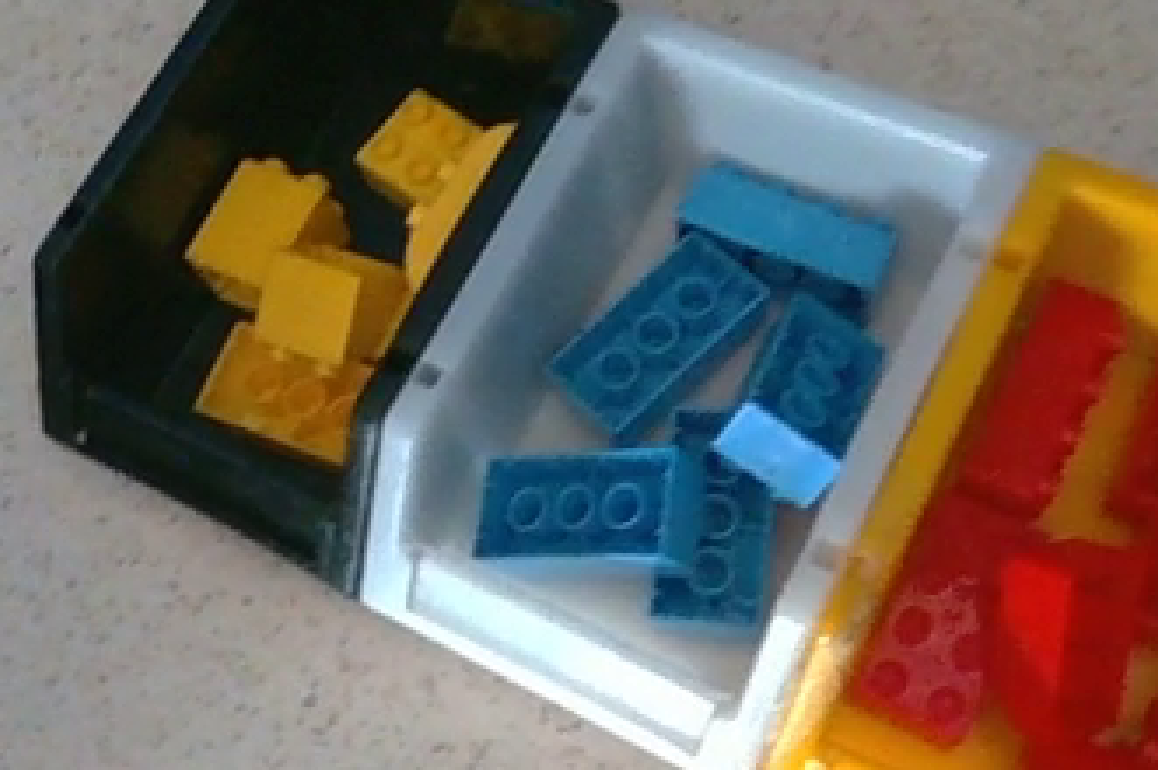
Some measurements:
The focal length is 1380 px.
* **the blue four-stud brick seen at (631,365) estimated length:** 6.3 centimeters
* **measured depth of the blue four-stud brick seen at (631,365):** 41.1 centimeters
